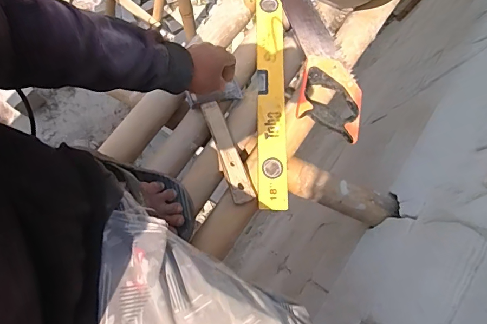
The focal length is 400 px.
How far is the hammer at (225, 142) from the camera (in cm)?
71.1
